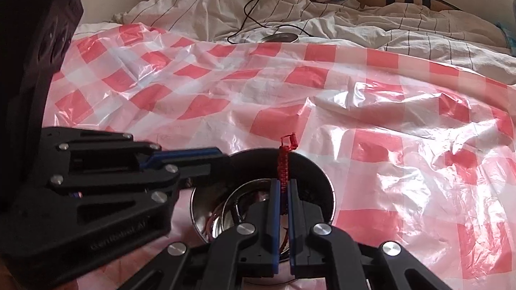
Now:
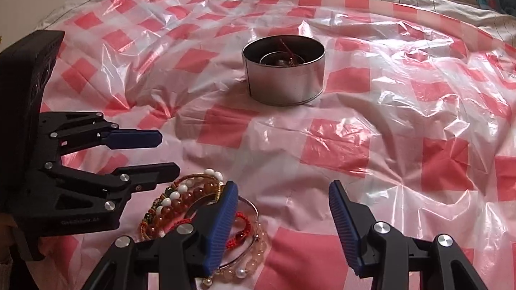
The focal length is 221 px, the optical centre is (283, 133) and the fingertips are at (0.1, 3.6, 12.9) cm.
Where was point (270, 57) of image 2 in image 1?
[248, 187]
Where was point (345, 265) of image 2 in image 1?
out of view
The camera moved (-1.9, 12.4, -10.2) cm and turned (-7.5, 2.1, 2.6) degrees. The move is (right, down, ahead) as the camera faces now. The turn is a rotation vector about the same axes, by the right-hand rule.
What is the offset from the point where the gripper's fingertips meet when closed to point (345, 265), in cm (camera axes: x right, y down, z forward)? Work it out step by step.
Same point in image 1: out of view, so can't triangulate
Estimated depth: about 11.8 cm
Right of the camera: about 4.0 cm
Down from the camera: about 8.4 cm
Offset = (right, down, depth) - fingertips = (4.0, 8.4, 11.8) - (0.1, 3.6, 12.9) = (3.9, 4.8, -1.1) cm
Between the fingers? no
